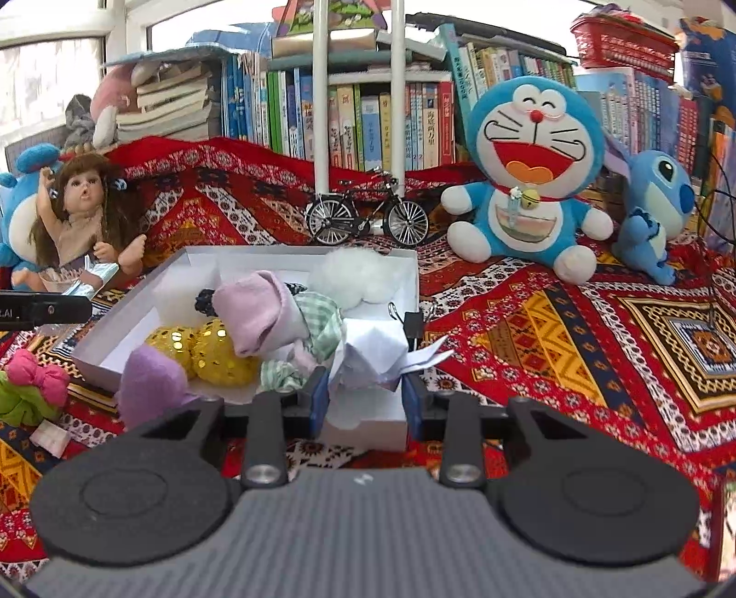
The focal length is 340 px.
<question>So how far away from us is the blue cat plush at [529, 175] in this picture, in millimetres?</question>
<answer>around 339 millimetres</answer>
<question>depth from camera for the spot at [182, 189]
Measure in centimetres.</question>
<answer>around 47.1 centimetres</answer>
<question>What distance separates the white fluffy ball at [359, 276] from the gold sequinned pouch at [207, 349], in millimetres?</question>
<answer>around 155 millimetres</answer>
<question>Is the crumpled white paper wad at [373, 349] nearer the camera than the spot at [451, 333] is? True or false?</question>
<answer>true</answer>
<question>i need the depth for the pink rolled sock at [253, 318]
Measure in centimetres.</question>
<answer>around 21.7 centimetres</answer>
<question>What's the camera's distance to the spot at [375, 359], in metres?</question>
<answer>around 0.142 metres</answer>
